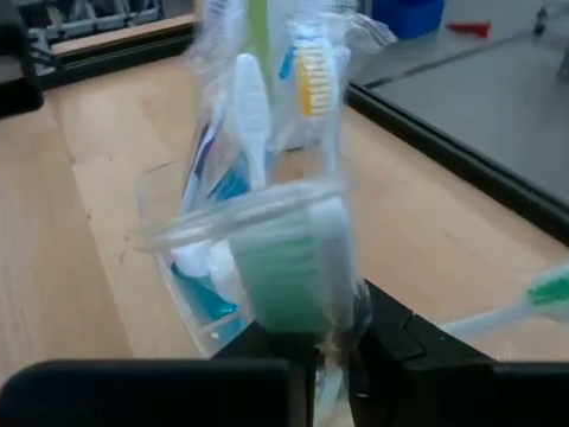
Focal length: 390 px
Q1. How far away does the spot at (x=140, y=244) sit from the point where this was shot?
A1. 10.8 inches.

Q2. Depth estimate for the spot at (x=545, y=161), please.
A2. 63.1 inches.

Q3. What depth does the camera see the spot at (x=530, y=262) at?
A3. 10.0 inches.

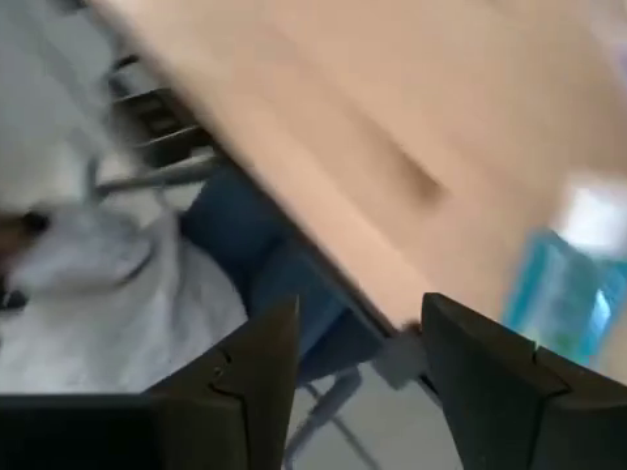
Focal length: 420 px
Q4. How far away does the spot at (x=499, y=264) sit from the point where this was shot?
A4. 7.7 inches.

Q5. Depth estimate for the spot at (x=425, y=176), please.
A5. 8.1 inches.

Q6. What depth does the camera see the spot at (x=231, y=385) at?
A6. 2.4 inches.

